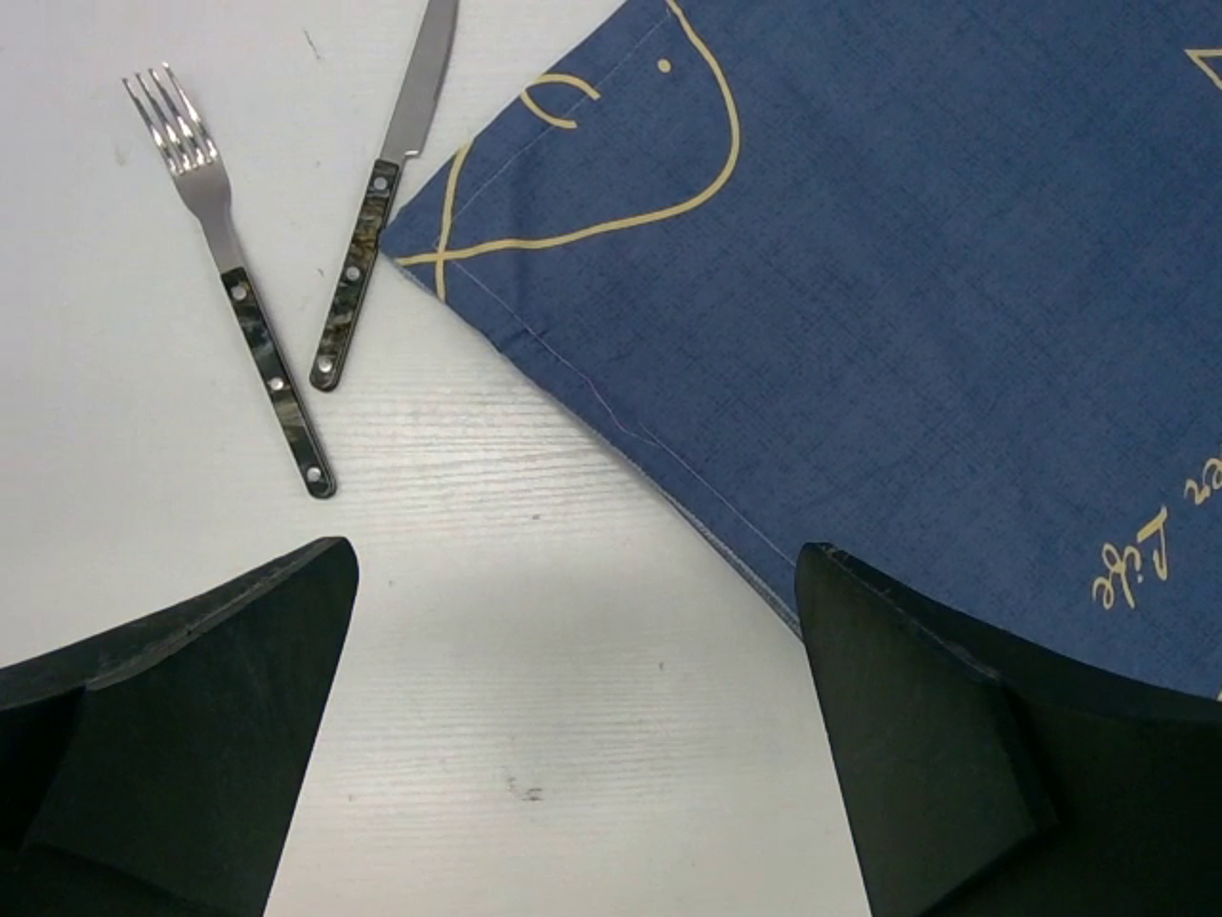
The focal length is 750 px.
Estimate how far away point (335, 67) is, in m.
0.366
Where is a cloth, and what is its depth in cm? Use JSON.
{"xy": [867, 266], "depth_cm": 37.1}
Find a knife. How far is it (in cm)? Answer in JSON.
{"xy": [430, 56], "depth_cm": 36.8}
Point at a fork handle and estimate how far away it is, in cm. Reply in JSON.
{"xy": [243, 297], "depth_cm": 34.7}
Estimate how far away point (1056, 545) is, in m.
0.366
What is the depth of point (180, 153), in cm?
35.8
